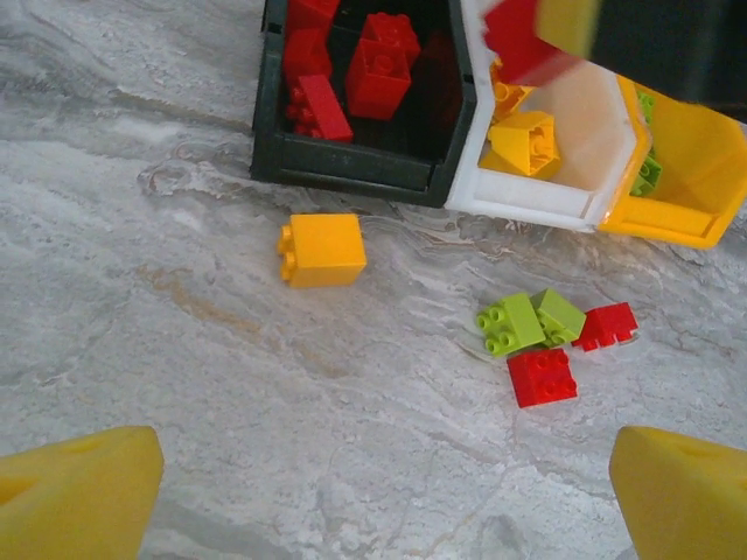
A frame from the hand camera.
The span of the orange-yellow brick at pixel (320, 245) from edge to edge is 0.05 m.
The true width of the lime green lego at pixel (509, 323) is 0.03 m.
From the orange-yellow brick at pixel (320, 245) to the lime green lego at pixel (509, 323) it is 0.12 m.
